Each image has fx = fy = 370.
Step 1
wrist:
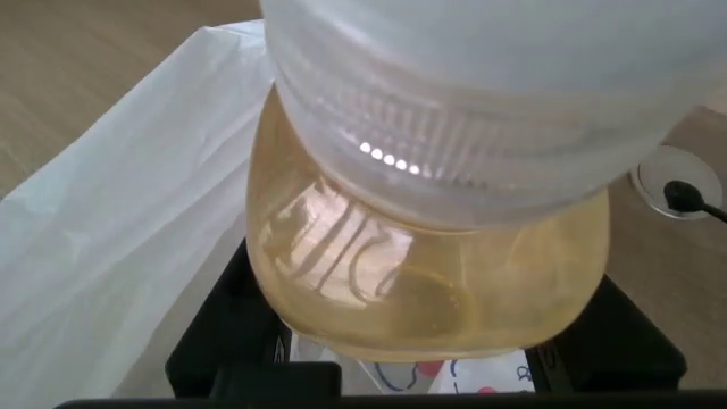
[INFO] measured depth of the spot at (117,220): 0.155 meters
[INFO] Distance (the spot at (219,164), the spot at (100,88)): 0.211 meters
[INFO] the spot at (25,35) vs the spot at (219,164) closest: the spot at (219,164)
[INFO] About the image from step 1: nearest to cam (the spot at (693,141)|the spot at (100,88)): the spot at (693,141)
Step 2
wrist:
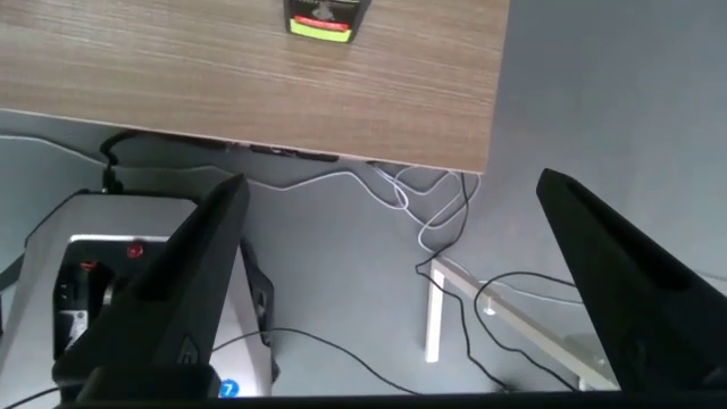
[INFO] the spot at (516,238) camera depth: 1.218 meters
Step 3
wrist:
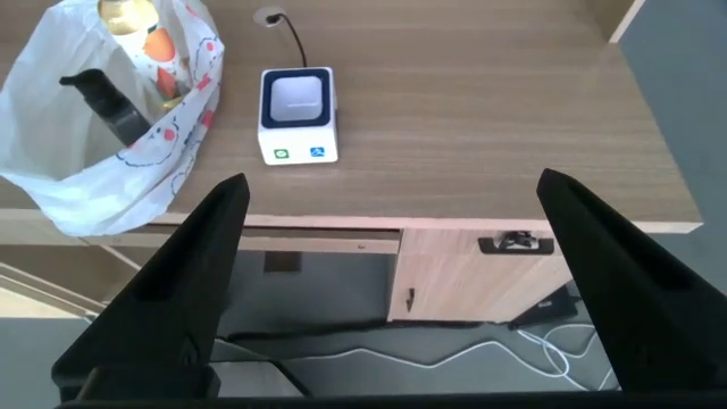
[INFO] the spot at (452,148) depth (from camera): 0.500 meters
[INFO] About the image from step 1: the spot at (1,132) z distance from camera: 0.288 meters
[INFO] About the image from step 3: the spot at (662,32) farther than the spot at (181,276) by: 1.672 meters
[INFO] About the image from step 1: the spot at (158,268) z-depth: 0.189 meters
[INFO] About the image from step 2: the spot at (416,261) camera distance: 1.167 meters
